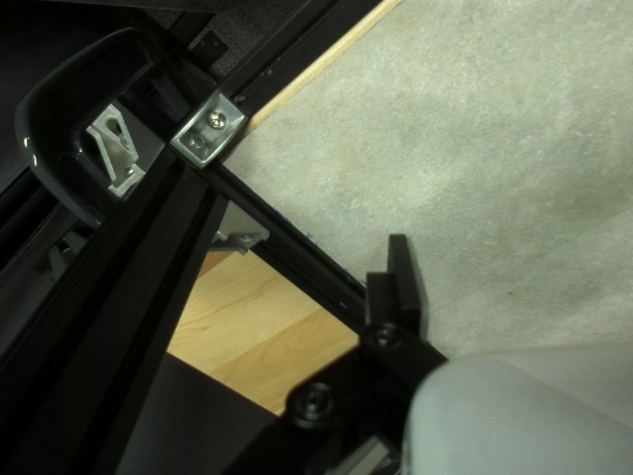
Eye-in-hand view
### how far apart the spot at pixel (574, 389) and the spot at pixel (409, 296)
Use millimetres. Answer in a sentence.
Measured in 3D, the distance from the spot at pixel (574, 389) to the spot at pixel (409, 296) is 47 mm.

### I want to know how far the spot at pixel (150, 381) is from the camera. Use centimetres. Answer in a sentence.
From where the picture was taken, the spot at pixel (150, 381) is about 16.0 cm away.

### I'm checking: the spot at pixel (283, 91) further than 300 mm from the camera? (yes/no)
No.

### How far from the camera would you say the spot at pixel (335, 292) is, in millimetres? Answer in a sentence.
The camera sees the spot at pixel (335, 292) at a depth of 287 mm.

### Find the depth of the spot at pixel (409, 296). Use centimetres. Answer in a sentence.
The z-distance from the camera to the spot at pixel (409, 296) is 11.3 cm.

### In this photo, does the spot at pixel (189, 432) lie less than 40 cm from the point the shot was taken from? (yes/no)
No.

